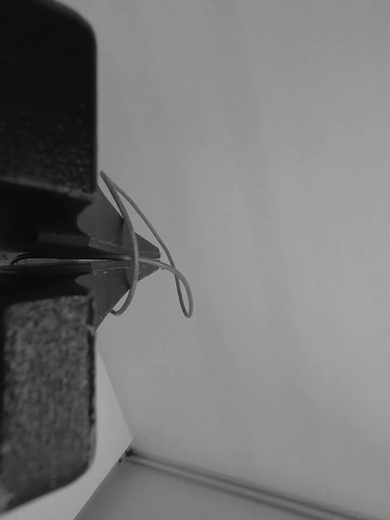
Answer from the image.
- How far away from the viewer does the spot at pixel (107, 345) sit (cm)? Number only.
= 86.2
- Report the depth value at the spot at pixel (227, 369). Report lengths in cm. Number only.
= 68.3
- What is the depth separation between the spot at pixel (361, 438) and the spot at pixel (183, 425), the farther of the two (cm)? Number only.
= 23.2
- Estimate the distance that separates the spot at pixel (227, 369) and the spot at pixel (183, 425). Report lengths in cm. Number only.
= 25.9
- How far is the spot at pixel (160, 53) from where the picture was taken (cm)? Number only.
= 53.8
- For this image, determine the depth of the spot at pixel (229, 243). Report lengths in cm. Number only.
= 58.7
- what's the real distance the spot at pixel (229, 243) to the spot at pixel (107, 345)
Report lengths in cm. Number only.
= 48.8
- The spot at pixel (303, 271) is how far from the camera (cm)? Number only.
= 53.9
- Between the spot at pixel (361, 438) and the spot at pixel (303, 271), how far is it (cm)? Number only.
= 35.1
